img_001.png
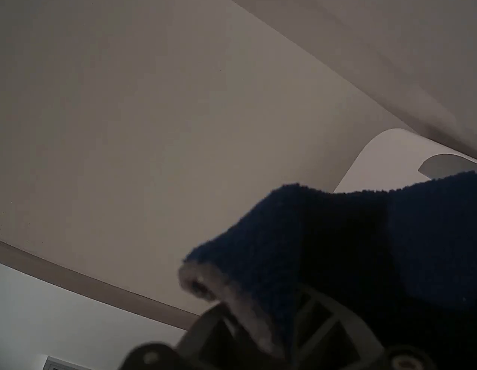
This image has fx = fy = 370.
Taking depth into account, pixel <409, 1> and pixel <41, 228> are 20.5 in apart.
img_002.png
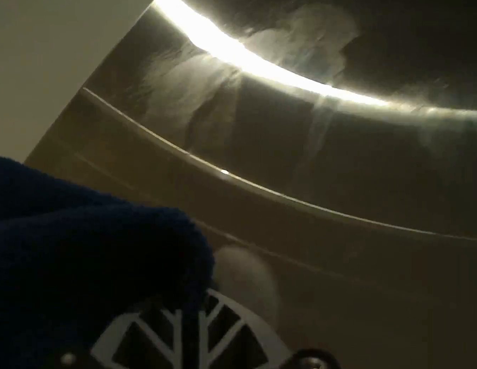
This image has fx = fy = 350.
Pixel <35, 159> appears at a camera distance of 6.2 in.
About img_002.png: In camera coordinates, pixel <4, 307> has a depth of 2.9 in.
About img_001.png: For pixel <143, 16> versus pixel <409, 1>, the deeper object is pixel <143, 16>.
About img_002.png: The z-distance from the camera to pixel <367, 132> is 6.1 in.
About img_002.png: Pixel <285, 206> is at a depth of 5.5 in.
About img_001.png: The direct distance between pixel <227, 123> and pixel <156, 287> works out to 11.0 in.
